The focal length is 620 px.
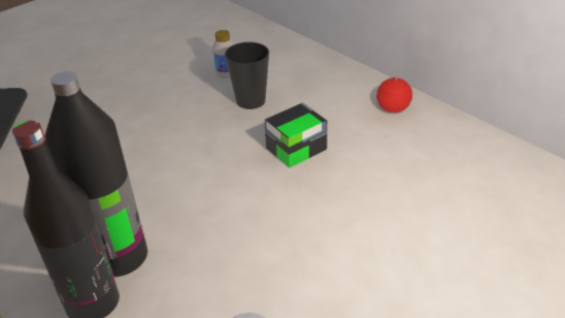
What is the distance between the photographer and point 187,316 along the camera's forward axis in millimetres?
842

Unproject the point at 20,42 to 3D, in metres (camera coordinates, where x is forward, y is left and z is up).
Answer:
(1.467, 0.613, 0.270)

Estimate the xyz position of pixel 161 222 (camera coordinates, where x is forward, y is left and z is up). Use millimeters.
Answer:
(987, 194, -102)

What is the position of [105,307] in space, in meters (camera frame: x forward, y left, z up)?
(0.837, 0.242, -0.202)

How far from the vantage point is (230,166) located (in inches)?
42.92

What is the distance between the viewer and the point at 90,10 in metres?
1.588

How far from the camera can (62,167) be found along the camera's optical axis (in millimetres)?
775

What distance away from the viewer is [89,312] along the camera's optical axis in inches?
32.49

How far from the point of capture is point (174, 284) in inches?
34.90

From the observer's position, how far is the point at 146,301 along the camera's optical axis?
34.00 inches

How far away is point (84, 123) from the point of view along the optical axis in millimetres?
752

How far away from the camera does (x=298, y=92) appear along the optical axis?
1.269 m
